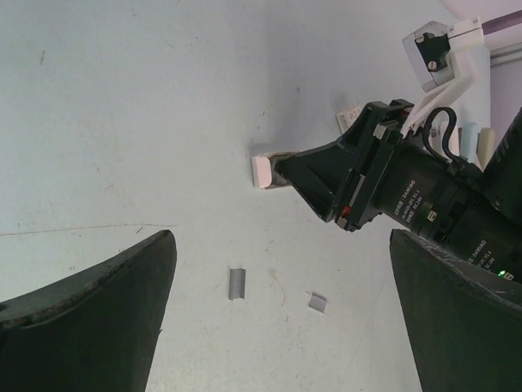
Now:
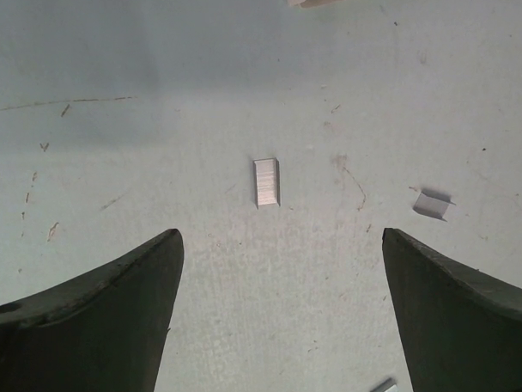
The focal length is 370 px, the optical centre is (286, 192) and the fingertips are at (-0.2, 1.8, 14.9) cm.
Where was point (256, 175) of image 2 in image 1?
[231, 278]
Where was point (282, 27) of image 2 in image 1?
[250, 197]
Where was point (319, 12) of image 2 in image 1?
[266, 192]
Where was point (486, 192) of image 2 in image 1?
[342, 297]
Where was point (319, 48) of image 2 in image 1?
[265, 209]
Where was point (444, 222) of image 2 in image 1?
[325, 315]
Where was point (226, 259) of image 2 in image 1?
[207, 340]
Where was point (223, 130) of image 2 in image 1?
[217, 249]
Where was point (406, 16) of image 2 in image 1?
[299, 198]
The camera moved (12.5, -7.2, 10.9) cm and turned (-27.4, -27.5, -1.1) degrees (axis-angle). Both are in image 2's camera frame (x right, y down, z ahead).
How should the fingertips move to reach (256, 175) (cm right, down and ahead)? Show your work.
In image 1: (231, 278)
Lens distortion: small
Without the rotation = (231, 278) rotated by (27.4, 27.5, 1.1) degrees = (418, 94)
Parallax in x = 418 - 256 = 162 px
Pixels from centre = 418 - 286 = 132 px
Depth = (focal length * move right - pixels from centre * move ahead) / parallax = (370 * 12.5 - 132 * 10.9) / 162 = (4625 - 1438.8) / 162 = 3186.2 / 162 = 19.7 cm
Right of the camera = (x - centre x) * depth / focal length = (256 - 286) * 19.7 / 370 = -1.6 cm
Down from the camera = (y - centre y) * depth / focal length = (175 - 192) * 19.7 / 370 = -0.9 cm
From the fingertips = (right, down, depth) - fingertips = (-1.6, -0.9, 19.7) - (-0.2, 1.8, 14.9) = (-1.4, -2.7, 4.8) cm
Between the fingers? no
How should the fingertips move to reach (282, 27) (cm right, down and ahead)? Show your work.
In image 1: (250, 197)
Lens distortion: small
Without the rotation = (250, 197) rotated by (27.4, 27.5, 1.1) degrees = (448, -4)
Parallax in x = 448 - 282 = 166 px
Pixels from centre = 448 - 286 = 162 px
Depth = (focal length * move right - pixels from centre * move ahead) / parallax = (370 * 12.5 - 162 * 10.9) / 166 = (4625 - 1765.8) / 166 = 2859.2 / 166 = 17.2 cm
Right of the camera = (x - centre x) * depth / focal length = (282 - 286) * 17.2 / 370 = -0.2 cm
Down from the camera = (y - centre y) * depth / focal length = (27 - 192) * 17.2 / 370 = -7.7 cm
From the fingertips = (right, down, depth) - fingertips = (-0.2, -7.7, 17.2) - (-0.2, 1.8, 14.9) = (0.0, -9.5, 2.3) cm
Between the fingers? no
